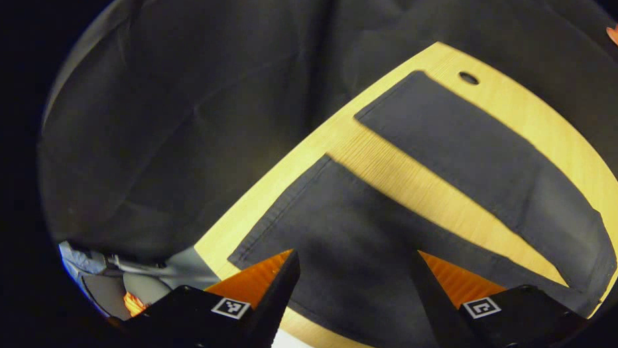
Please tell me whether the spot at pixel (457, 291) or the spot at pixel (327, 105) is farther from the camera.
the spot at pixel (327, 105)

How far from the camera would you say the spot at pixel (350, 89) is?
around 33.1 inches

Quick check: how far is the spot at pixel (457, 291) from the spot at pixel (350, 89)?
around 35.9 inches

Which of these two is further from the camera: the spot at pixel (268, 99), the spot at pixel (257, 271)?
the spot at pixel (268, 99)

